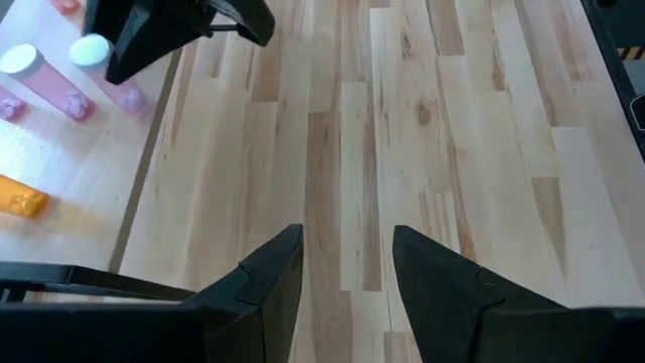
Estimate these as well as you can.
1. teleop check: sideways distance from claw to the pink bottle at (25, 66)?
Left 217 mm
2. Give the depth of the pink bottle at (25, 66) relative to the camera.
About 224 mm
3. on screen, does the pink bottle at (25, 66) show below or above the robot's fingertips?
Above
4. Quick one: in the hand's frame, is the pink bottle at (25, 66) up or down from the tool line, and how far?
Up 56 mm
